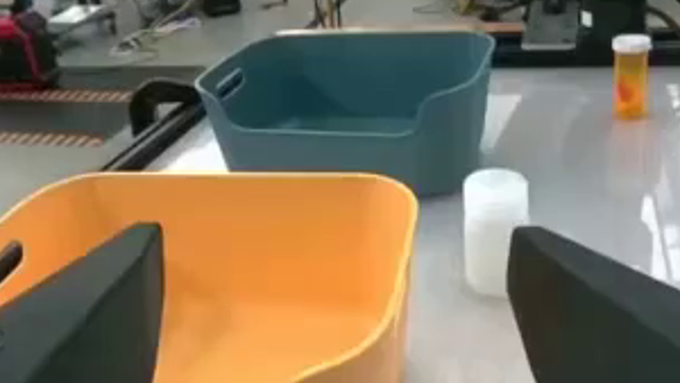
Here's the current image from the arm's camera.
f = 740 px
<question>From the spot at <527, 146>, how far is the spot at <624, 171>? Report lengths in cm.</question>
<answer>The spot at <624, 171> lies at a distance from the spot at <527, 146> of about 8.1 centimeters.</answer>
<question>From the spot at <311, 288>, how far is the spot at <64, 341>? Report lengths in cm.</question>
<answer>The spot at <64, 341> lies at a distance from the spot at <311, 288> of about 38.9 centimeters.</answer>
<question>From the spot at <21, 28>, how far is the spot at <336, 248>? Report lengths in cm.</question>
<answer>The spot at <336, 248> lies at a distance from the spot at <21, 28> of about 319.5 centimeters.</answer>
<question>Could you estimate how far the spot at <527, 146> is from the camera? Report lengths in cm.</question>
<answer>The distance from the camera to the spot at <527, 146> comes out to 63.0 centimeters.</answer>
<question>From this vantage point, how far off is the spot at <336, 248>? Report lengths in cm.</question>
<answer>From the viewpoint of this photo, the spot at <336, 248> is 44.0 centimeters away.</answer>
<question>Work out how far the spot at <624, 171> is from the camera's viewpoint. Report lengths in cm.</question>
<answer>The estimated depth of the spot at <624, 171> from the camera is 58.1 centimeters.</answer>
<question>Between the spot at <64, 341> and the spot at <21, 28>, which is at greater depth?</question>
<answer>In this photo, of the spot at <64, 341> and the spot at <21, 28>, the more distant one is the spot at <21, 28>.</answer>
